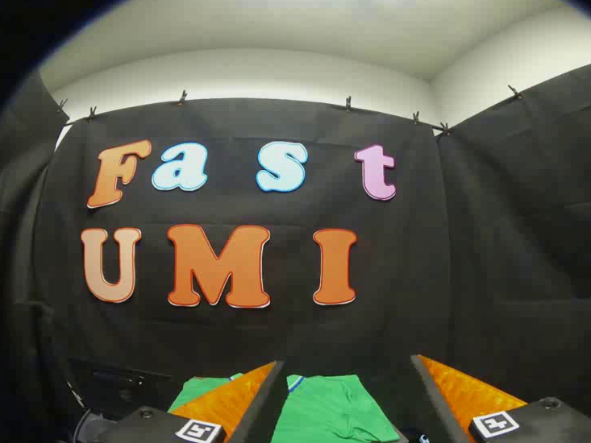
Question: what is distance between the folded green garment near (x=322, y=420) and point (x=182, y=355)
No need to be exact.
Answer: 58 centimeters

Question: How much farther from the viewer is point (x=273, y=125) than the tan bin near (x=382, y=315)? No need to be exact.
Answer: This image doesn't seem to have a tan bin in it.

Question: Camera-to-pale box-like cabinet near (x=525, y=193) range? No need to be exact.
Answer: This image doesn't seem to have a pale box-like cabinet in it.

